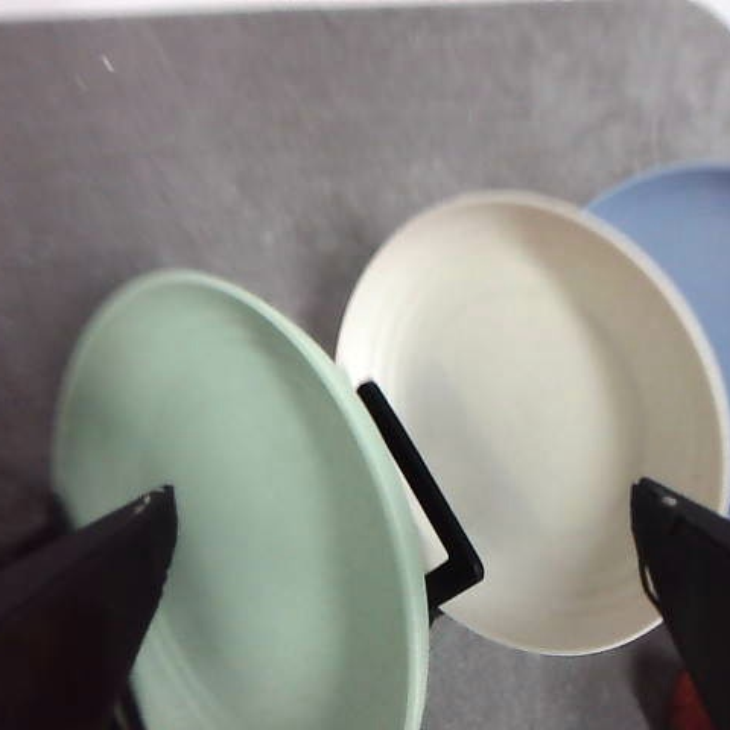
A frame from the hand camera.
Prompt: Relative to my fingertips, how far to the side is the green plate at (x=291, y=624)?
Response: 39 millimetres to the left.

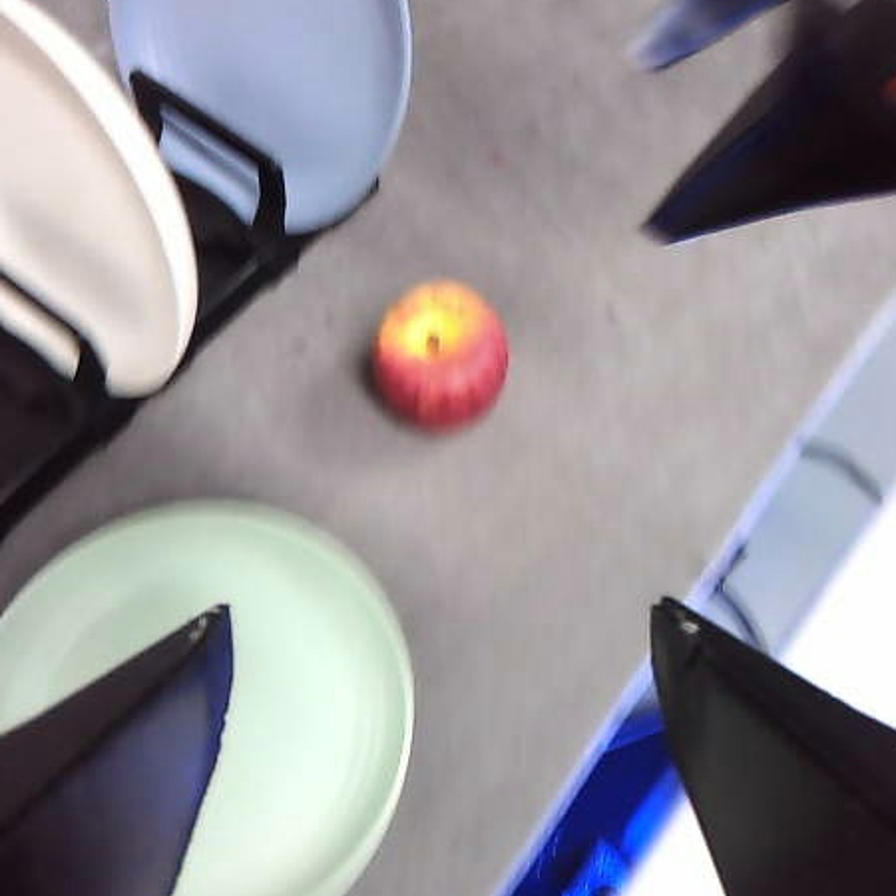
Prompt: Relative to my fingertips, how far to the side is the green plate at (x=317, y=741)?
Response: 59 millimetres to the left.

